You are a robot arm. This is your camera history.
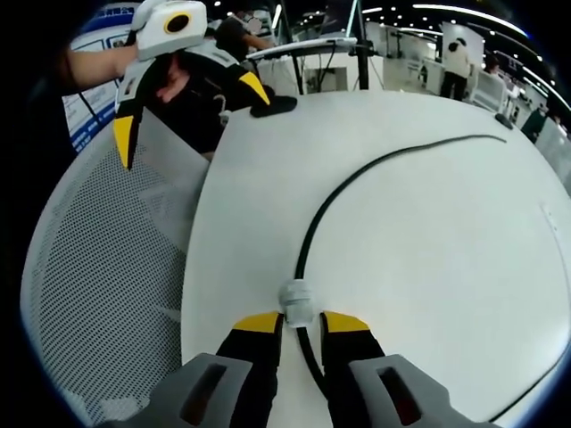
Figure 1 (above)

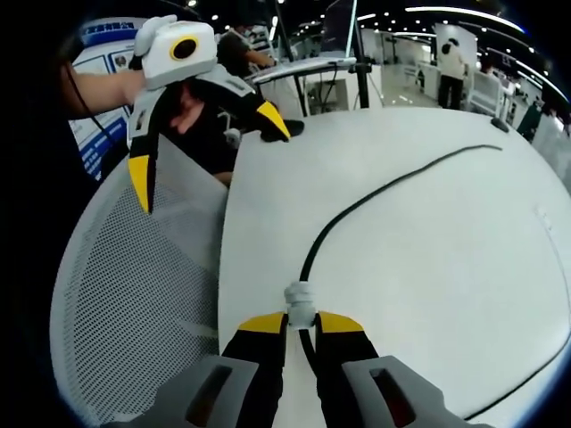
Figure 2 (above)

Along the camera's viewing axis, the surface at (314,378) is 12cm out.
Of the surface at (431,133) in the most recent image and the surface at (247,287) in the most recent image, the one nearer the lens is the surface at (247,287) in the most recent image.
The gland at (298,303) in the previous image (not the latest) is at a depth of 11cm.
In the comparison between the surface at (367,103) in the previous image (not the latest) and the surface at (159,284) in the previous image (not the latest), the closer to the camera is the surface at (159,284) in the previous image (not the latest).
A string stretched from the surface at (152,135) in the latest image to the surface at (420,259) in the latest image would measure 29cm.
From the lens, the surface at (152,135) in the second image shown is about 12cm away.
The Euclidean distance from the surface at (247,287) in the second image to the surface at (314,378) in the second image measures 12cm.
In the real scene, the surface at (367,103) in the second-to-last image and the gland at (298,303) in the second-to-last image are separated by 40cm, point to point.
